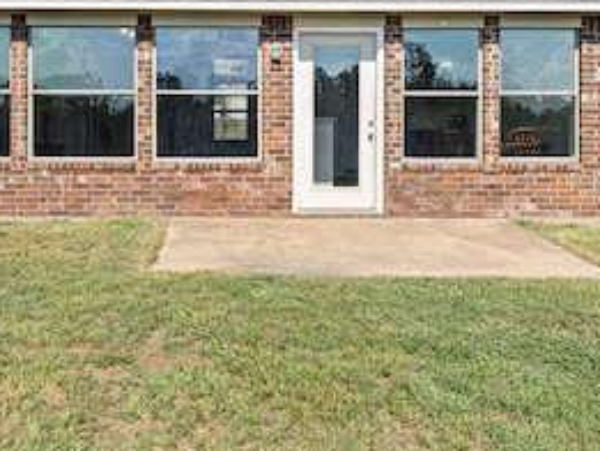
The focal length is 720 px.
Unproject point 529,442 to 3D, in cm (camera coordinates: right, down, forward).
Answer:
(101, 95, 346)

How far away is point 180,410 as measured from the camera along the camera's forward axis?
3.60 m

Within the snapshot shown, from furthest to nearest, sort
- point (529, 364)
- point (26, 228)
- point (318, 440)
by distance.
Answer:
point (26, 228) → point (529, 364) → point (318, 440)

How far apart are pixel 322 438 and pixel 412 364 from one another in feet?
3.09

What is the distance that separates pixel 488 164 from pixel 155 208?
4.11 metres

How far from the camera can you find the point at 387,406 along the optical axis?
12.3 ft

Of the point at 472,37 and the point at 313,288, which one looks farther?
the point at 472,37

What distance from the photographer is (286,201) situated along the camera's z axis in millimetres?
8923

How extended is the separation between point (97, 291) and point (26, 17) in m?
4.48

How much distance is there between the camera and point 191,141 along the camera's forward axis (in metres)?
8.76

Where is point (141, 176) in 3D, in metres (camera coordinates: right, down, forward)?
(-1.95, -0.61, 8.69)

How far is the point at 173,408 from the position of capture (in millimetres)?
3625

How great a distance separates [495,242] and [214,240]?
2860 mm

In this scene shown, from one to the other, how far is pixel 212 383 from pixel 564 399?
178 centimetres

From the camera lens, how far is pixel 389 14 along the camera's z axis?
861 cm

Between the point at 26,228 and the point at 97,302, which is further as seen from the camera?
the point at 26,228

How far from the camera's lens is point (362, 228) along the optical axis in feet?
27.0

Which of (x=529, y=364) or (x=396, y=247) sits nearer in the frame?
(x=529, y=364)

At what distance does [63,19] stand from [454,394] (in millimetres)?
6596

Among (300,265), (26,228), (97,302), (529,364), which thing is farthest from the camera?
(26,228)

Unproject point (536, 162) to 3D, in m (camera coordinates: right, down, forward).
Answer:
(2.86, -0.80, 9.00)

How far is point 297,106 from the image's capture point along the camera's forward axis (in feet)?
28.9

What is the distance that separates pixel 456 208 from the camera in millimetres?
9038
